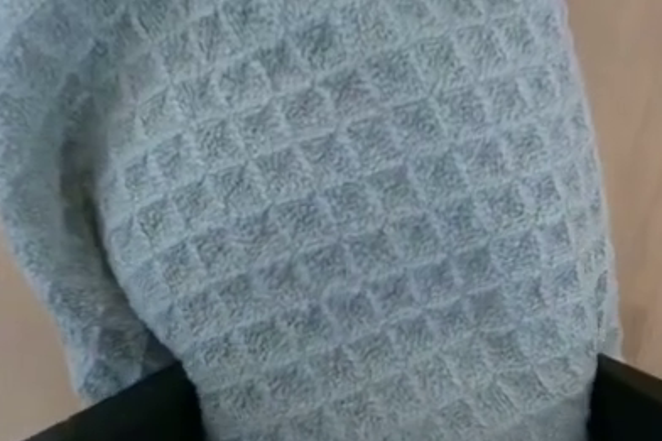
| hand move to the grey waffle-weave microfiber towel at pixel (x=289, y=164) | 2.1 centimeters left, 4.5 centimeters up, 0.9 centimeters back |
